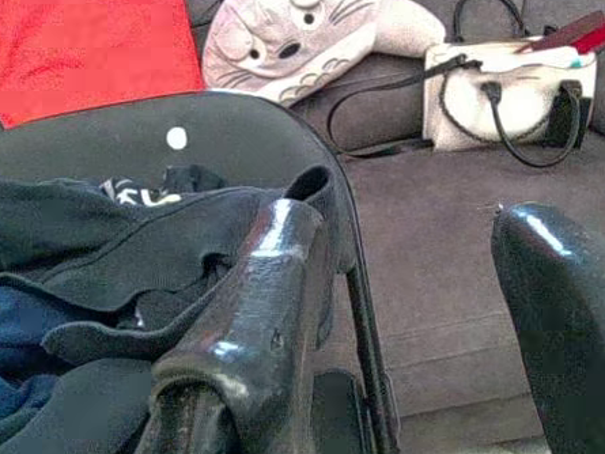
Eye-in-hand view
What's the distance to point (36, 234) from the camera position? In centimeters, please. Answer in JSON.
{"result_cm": 37.9}
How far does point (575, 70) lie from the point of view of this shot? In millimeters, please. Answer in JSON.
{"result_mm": 898}
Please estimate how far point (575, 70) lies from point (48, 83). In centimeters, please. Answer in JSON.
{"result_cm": 94.8}
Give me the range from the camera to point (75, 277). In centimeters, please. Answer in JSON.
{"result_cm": 33.8}
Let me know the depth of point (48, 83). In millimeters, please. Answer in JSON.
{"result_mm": 1014}
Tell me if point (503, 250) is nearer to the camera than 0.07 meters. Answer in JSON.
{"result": false}
